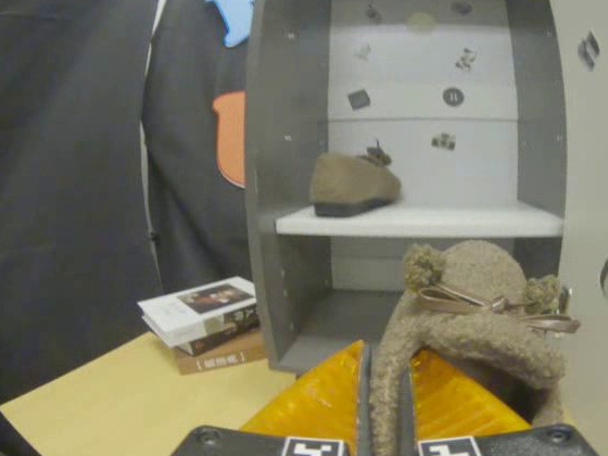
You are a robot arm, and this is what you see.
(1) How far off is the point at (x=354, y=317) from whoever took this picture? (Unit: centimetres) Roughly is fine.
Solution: 52 cm
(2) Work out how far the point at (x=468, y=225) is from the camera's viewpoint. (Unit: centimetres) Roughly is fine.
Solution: 37 cm
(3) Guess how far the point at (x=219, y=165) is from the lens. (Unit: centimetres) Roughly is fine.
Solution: 99 cm
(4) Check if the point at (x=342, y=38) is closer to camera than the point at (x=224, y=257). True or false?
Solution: True
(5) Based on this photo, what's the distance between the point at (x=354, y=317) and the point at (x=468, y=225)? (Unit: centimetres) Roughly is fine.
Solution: 25 cm
